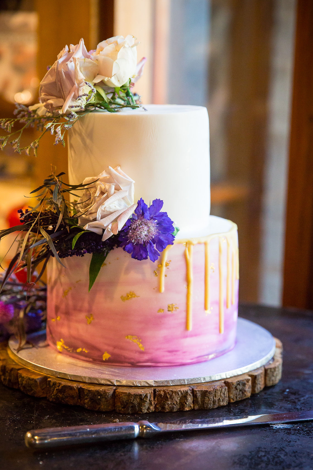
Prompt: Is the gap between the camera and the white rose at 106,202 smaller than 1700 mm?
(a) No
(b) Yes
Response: b

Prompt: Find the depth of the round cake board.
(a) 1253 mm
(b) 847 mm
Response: b

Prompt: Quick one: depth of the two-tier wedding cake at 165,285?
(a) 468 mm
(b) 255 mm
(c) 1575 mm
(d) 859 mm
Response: d

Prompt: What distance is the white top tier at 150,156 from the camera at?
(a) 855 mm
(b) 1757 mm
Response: a

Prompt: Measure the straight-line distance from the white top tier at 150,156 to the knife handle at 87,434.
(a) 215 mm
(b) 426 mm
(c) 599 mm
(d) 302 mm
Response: d

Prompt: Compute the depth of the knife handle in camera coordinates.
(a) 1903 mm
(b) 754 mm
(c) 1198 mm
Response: b

